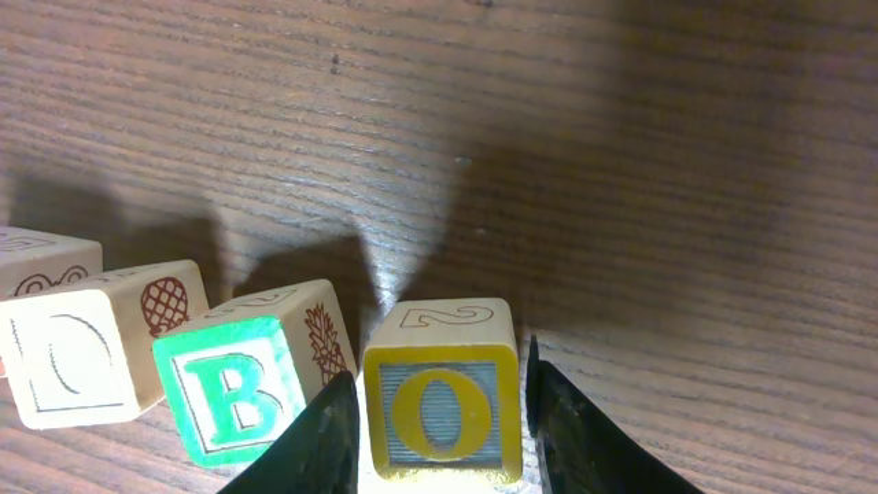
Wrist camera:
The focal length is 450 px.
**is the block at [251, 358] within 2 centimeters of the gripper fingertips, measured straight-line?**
no

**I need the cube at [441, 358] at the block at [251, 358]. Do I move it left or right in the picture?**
left

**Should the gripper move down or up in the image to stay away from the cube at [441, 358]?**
down

